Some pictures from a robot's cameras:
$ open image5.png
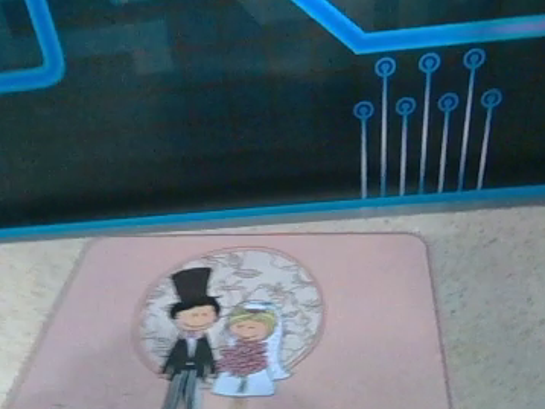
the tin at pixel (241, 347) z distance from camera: 13.4 inches
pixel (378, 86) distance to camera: 21.1 inches
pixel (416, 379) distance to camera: 12.3 inches
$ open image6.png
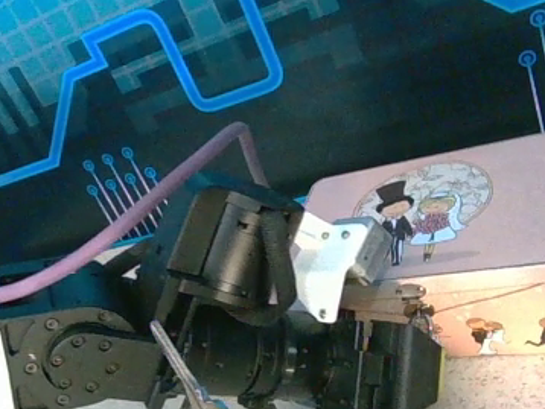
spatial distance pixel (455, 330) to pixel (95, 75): 22.6 inches
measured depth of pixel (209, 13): 28.1 inches
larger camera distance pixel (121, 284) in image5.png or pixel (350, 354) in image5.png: Pixel (121, 284) in image5.png
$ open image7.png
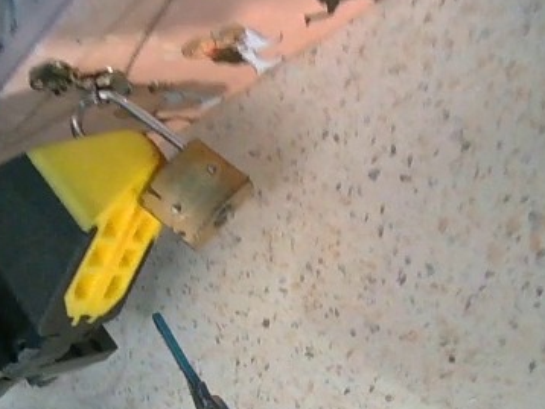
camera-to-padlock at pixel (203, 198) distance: 7.7 inches
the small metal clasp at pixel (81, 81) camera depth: 8.3 inches
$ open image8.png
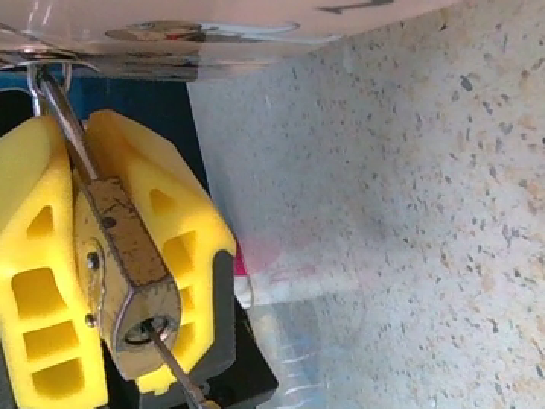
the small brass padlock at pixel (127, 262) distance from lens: 4.0 inches
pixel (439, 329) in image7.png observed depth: 6.7 inches
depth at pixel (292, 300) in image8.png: 14.5 inches
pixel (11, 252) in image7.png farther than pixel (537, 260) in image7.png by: 1.1 inches
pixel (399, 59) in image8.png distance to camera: 6.9 inches
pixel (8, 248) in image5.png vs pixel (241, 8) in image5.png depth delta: 3.1 inches
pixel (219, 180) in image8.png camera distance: 22.7 inches
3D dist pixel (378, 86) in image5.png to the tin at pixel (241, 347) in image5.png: 11.4 inches
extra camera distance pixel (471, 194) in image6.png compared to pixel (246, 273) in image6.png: 7.7 inches
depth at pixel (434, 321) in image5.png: 13.5 inches
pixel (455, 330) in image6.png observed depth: 17.8 inches
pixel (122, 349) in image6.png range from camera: 10.9 inches
